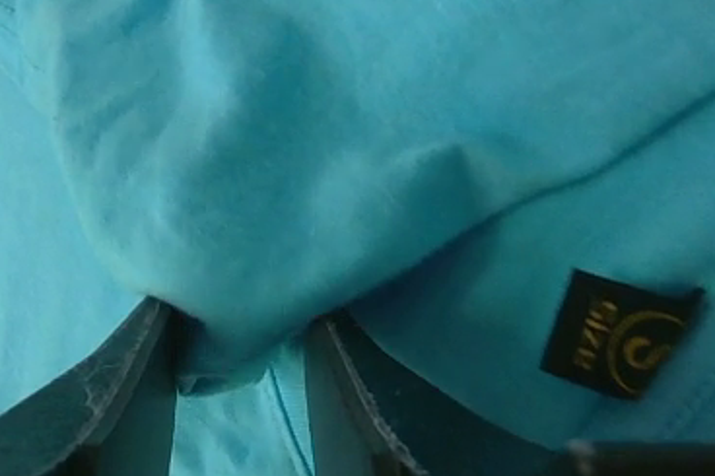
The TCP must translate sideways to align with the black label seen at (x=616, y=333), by 6 cm to the right.
